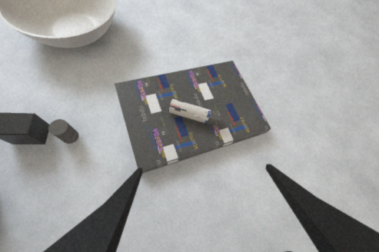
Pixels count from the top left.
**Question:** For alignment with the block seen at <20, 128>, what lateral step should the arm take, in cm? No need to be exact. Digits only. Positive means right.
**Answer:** -19

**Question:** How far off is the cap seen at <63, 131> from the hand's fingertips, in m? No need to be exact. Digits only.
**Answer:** 0.17

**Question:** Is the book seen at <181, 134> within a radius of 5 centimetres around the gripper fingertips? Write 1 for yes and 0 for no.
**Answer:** 0

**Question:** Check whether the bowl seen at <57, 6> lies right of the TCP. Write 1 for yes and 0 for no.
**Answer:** 0

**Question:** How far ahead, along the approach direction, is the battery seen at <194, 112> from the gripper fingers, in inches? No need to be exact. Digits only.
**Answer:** 5

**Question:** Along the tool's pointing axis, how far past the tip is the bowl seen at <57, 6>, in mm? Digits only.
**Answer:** 257

